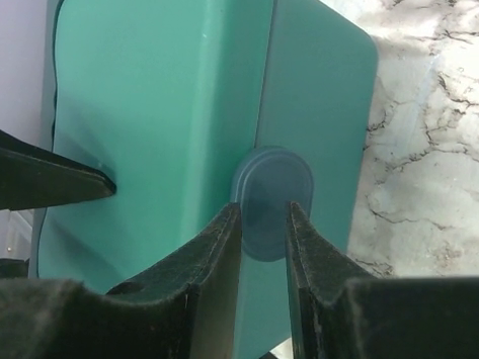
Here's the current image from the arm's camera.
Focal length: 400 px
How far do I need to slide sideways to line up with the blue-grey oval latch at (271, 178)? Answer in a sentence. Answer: Lining my fingers up with the blue-grey oval latch at (271, 178) takes a sideways move of 0.4 centimetres to the right.
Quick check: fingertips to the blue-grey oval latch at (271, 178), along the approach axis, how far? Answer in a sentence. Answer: Ignoring sideways offset, the blue-grey oval latch at (271, 178) is ahead of the fingertips along the tool axis by 1.8 centimetres.
